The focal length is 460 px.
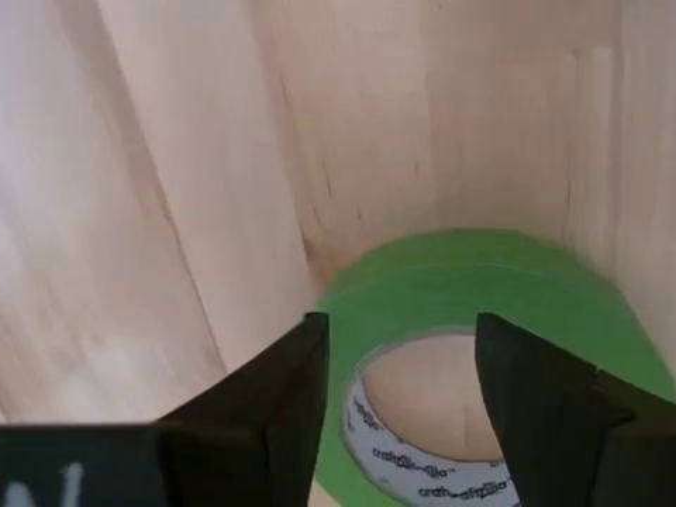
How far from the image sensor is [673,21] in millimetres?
105

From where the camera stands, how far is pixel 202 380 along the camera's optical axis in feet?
0.645

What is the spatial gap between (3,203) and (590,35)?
20.6 centimetres

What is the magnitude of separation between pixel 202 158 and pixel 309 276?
5.3 centimetres

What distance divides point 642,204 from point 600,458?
0.093 m

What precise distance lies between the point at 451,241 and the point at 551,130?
0.135 feet

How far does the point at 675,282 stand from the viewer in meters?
0.130

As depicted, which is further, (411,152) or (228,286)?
(228,286)

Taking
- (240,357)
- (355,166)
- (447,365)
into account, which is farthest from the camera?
(240,357)

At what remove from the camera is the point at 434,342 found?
16.0 cm

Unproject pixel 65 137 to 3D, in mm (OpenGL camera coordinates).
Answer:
(-93, 40, -161)

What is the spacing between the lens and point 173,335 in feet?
0.620

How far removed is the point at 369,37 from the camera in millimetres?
124

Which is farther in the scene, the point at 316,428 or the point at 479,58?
the point at 479,58

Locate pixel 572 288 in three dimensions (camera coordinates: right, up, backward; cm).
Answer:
(6.1, -0.9, -11.4)

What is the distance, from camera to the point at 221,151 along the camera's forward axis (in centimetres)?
14.9

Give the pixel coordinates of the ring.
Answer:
(375, 304)

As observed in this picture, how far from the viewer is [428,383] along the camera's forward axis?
169 millimetres
